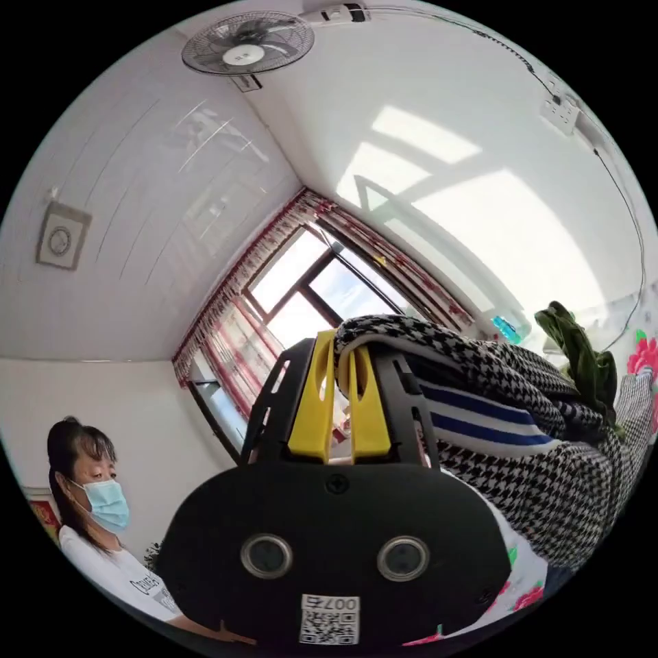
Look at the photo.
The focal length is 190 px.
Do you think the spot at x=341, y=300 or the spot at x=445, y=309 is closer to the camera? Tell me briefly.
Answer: the spot at x=445, y=309
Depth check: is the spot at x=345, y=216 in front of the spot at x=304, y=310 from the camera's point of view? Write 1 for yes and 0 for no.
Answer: 1
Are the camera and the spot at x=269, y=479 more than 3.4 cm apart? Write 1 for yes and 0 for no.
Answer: 1
